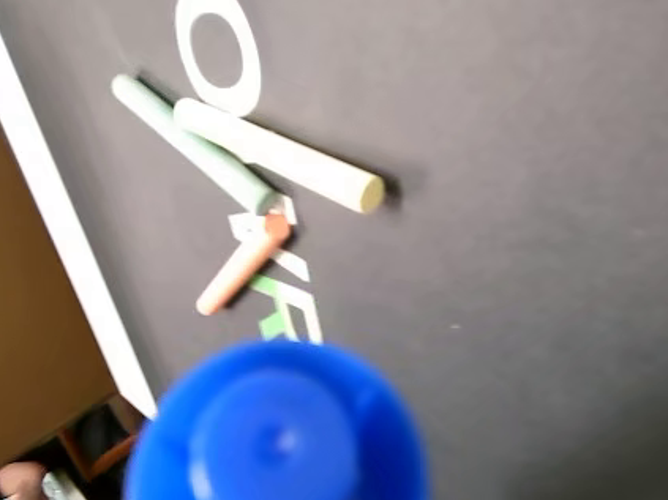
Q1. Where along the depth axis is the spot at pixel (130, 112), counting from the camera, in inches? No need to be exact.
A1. 9 in

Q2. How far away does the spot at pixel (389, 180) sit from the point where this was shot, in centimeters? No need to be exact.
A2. 13 cm

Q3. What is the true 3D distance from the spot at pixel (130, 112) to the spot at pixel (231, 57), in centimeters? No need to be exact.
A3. 8 cm

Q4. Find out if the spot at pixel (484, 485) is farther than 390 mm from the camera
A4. No

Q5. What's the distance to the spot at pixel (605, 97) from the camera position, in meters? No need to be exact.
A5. 0.09 m

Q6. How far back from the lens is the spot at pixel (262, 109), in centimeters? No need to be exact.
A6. 16 cm

